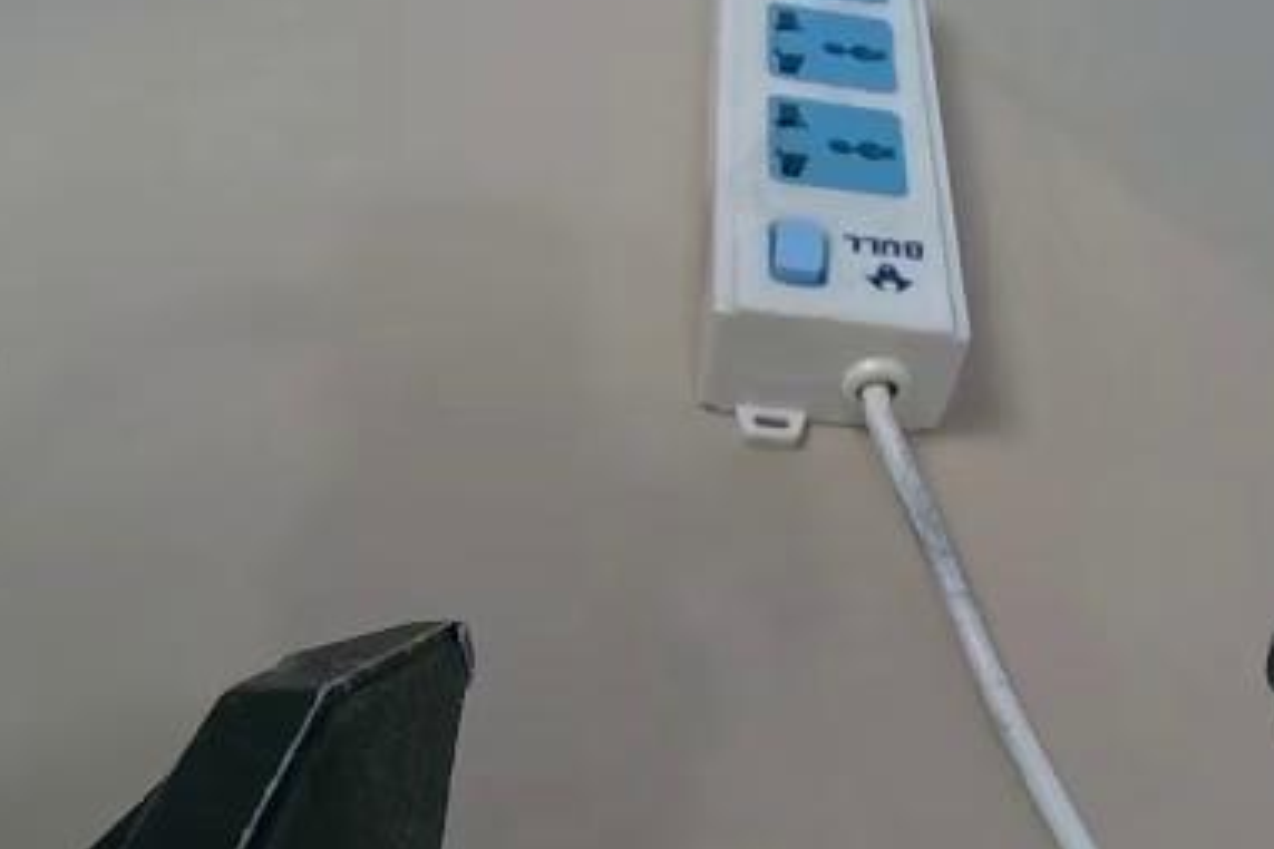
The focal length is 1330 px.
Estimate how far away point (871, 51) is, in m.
0.35
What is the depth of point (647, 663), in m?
0.28
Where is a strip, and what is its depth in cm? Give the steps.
Location: (820, 172)
Edges: (710, 157), (947, 169)
Size in the image = √((947 − 710)² + (169 − 157)²) = 237 px
Actual size ≈ 6.0 cm
Depth = focal length × actual size / size in the image = 1330 × 6.0 / 237 = 33.7 cm
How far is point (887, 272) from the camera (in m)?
0.30
